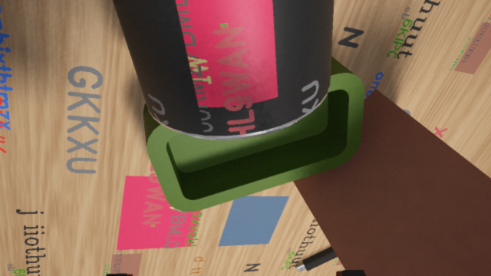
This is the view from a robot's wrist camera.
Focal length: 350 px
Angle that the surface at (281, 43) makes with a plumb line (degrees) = 77
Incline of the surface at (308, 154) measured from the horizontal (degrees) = 90
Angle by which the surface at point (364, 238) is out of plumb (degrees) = 0
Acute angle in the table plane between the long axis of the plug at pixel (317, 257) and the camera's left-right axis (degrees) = 19
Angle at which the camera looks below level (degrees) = 51
